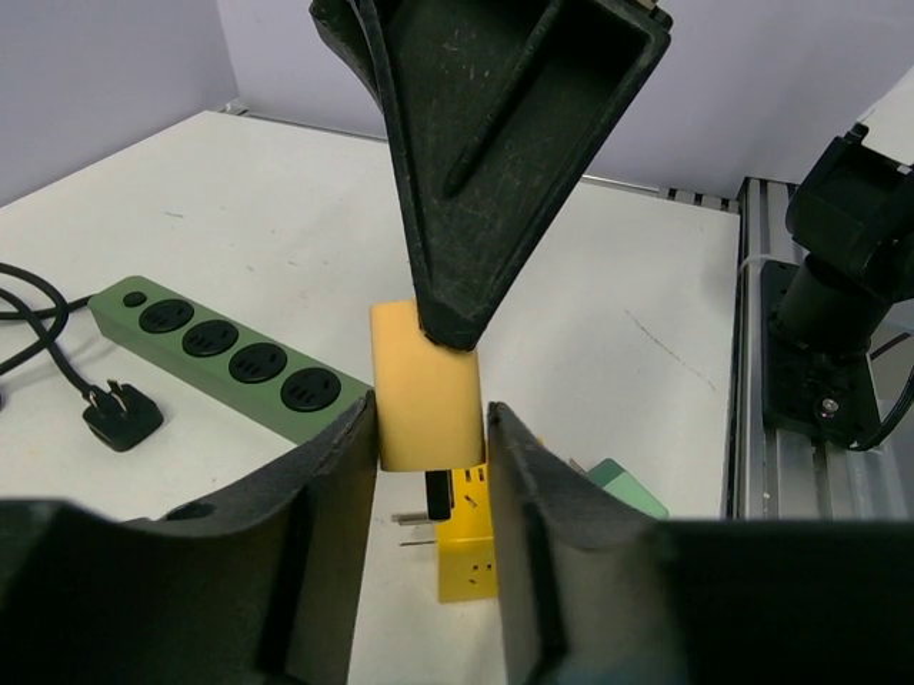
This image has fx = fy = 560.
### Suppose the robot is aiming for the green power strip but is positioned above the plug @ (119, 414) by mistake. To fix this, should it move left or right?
right

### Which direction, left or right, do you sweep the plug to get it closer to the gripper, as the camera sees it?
right

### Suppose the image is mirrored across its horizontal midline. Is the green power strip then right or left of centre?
left

